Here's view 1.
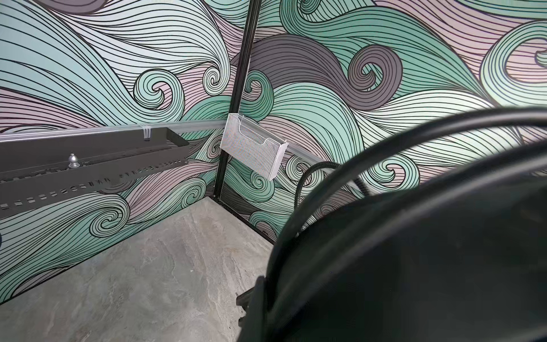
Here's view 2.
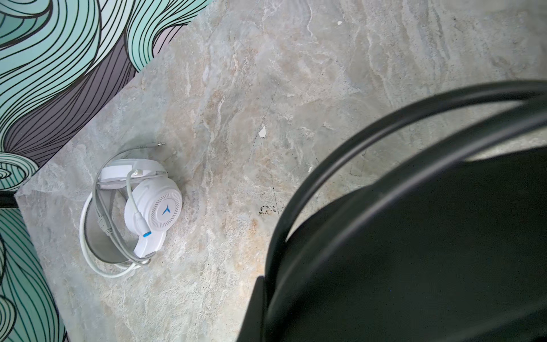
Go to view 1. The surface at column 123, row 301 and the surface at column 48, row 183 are 383 mm apart.
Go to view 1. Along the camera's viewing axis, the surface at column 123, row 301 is 539 mm out.
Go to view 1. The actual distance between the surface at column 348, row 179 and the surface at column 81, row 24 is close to 592 mm.
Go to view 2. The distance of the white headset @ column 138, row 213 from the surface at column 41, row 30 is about 352 mm.
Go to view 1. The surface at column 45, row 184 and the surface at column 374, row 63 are 817 mm apart.
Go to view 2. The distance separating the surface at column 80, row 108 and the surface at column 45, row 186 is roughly 194 mm.
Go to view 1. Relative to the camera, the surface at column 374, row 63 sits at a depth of 580 mm.
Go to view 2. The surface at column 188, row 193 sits 385 mm from the camera.
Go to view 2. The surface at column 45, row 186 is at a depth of 458 mm.
